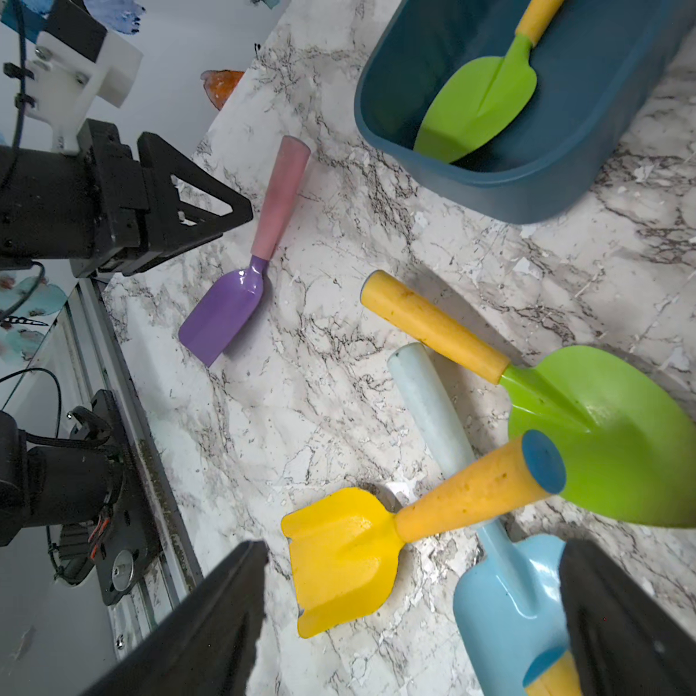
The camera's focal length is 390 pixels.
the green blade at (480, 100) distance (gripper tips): 279 mm
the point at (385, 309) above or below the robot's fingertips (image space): above
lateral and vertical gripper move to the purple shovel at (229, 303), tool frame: 160 mm to the left and 37 mm down
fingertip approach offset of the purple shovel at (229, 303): 266 mm
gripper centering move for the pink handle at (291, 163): 99 mm to the left and 69 mm up
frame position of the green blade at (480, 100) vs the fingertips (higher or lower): higher
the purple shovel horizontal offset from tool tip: 160 mm to the left
